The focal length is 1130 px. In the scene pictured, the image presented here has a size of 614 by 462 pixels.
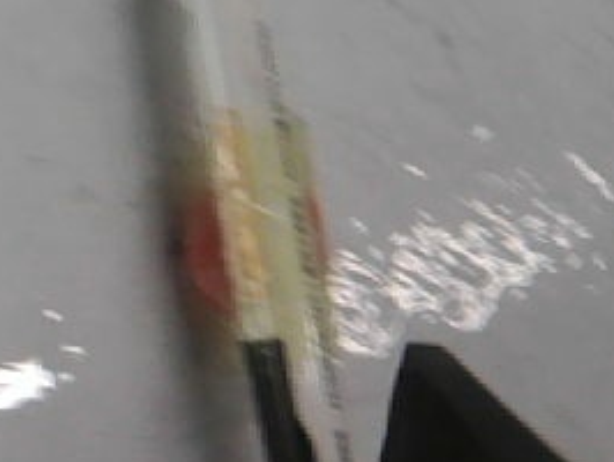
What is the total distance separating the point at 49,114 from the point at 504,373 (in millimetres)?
112

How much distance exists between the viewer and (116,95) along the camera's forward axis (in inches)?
8.40

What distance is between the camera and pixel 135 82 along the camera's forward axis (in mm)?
215

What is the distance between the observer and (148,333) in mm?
212

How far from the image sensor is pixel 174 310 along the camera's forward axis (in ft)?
0.707

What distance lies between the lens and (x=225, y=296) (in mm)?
215

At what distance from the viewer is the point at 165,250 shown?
0.216 m

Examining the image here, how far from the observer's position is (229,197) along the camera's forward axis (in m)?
0.202

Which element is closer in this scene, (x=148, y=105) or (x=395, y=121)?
(x=148, y=105)

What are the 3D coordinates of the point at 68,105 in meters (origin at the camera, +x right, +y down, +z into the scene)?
(-0.044, -0.023, 0.208)

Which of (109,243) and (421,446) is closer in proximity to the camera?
(421,446)

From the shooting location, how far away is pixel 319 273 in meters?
0.207

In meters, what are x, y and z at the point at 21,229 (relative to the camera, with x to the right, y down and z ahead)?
(-0.051, 0.000, 0.202)

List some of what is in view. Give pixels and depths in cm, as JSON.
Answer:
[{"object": "marker", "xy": [261, 280], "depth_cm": 20.0}]

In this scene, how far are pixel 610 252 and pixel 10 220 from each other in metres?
0.140

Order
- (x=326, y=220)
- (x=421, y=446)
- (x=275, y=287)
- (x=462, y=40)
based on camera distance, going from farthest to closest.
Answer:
(x=462, y=40), (x=326, y=220), (x=275, y=287), (x=421, y=446)

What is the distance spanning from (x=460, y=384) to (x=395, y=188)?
0.456 ft

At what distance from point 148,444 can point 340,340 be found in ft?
0.147
